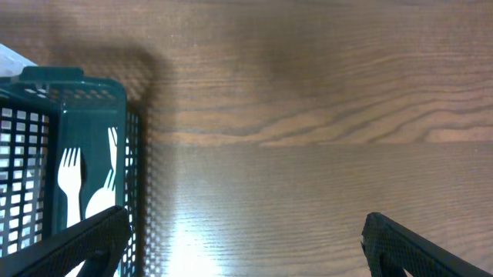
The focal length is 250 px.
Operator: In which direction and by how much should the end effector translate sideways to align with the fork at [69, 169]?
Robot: From here, 0.210 m to the left.
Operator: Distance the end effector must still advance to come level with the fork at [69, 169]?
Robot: Estimated 0.181 m.
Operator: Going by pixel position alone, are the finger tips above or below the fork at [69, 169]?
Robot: The finger tips appear below the fork at [69, 169] in the camera image.
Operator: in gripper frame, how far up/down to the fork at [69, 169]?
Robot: It's 0.087 m down in the gripper's frame.
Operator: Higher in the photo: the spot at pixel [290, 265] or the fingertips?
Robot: The fingertips are higher in the photo.
